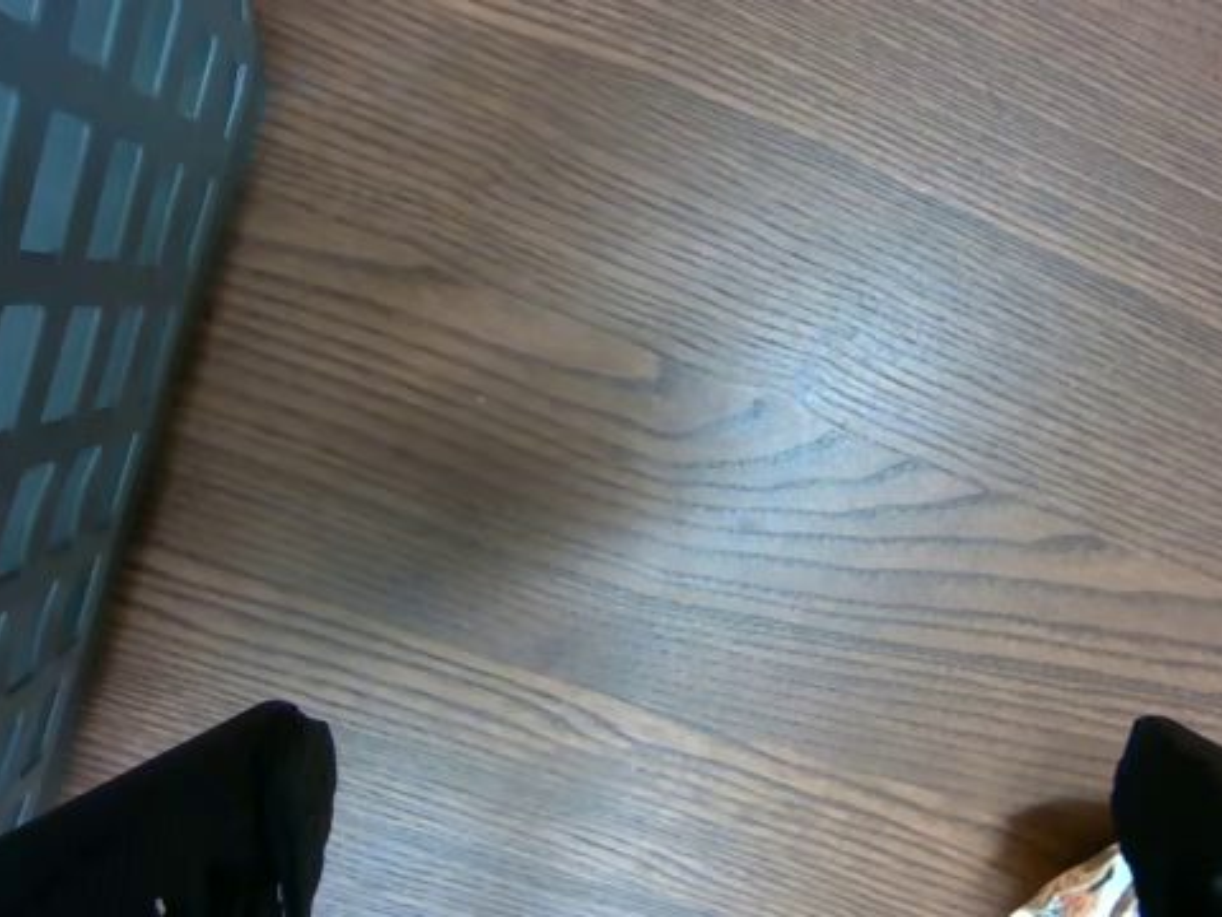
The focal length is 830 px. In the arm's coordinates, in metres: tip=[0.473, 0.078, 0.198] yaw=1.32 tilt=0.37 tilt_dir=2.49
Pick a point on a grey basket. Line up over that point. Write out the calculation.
Grey basket: at (77, 100)
Where the gripper would land: (627, 490)
Gap right in the picture ≈ -0.105 m
Gap up in the picture ≈ 0.092 m
Picture right, in the arm's axes = (cos(yaw), sin(yaw)) = (cos(1.32), sin(1.32)) = (0.248, 0.969)
Picture up, in the arm's axes = (-sin(yaw), cos(yaw)) = (-0.969, 0.248)
Move = gap right × picture right + gap up × picture up = -0.105 × (0.248, 0.969) + 0.092 × (-0.969, 0.248) = (-0.115, -0.079) m
Goal = tip + move = (0.473, 0.078) + (-0.115, -0.079) = (0.358, -0.001) m
Distance to move = √((-0.115)² + (-0.079)²) = 0.140 m
Lined up before moving (within 0.02 m)? 0.140 ≥ 0.02, so no
